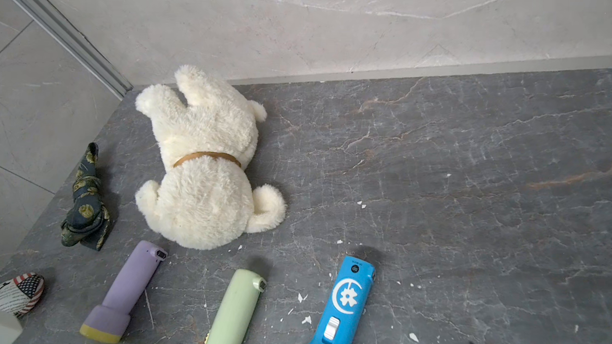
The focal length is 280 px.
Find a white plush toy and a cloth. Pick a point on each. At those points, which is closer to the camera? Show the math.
White plush toy: pixel (201, 208), depth ≈ 31.8 cm
Cloth: pixel (13, 297), depth ≈ 41.9 cm
Depths: 31.8 < 41.9
Closer to the camera: white plush toy
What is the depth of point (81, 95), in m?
0.658
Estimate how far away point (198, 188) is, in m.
0.322
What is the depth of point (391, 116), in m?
0.403
